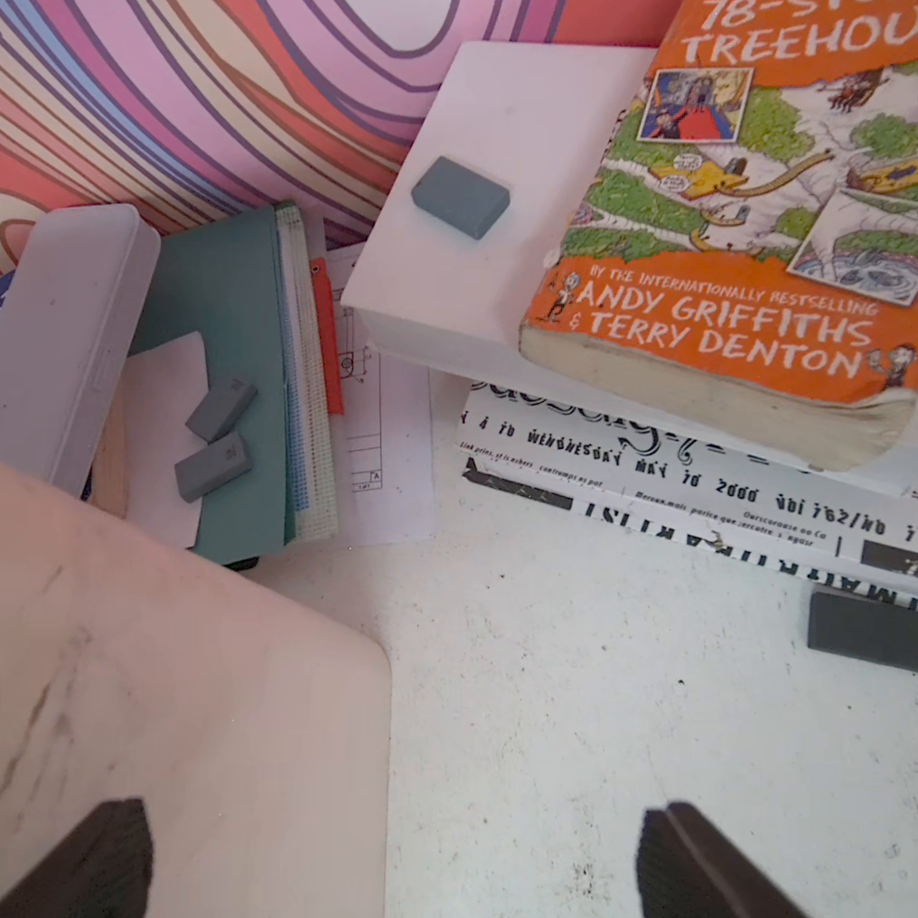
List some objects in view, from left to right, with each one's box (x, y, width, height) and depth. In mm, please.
- white paper sheet: [118, 333, 90, 216], 407 mm
- dark green notebook: [130, 206, 164, 358], 423 mm
- small gray block: [175, 432, 76, 70], 362 mm
- small gray block: [185, 378, 72, 65], 378 mm
- white paper sheet: [325, 244, 112, 302], 381 mm
- small gray block: [412, 156, 99, 83], 296 mm

